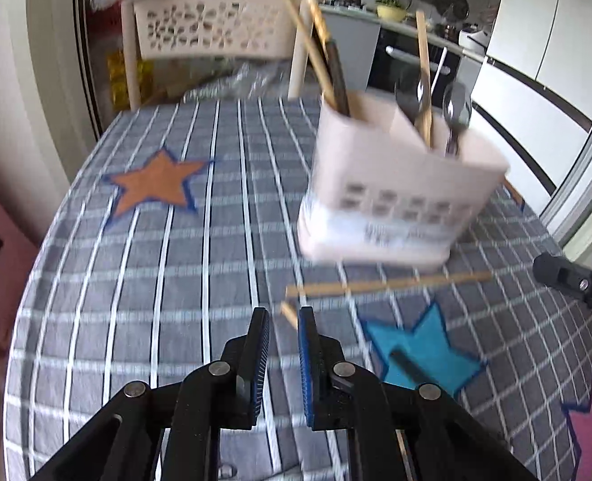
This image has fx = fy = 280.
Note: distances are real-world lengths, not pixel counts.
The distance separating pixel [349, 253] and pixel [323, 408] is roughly 0.181 m.
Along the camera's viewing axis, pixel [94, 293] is 0.191 m out.
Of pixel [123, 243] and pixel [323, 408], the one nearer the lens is pixel [323, 408].
